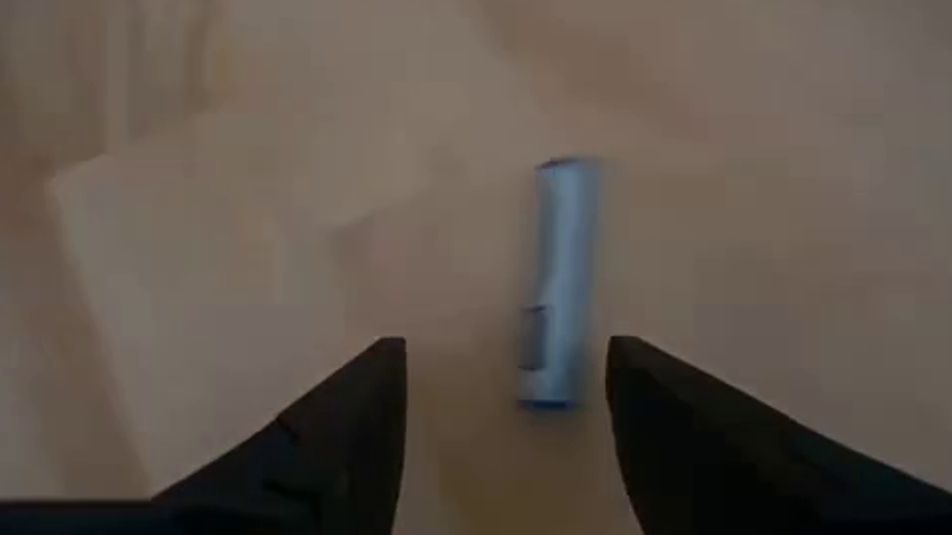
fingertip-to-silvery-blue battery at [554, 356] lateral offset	0.9cm to the right
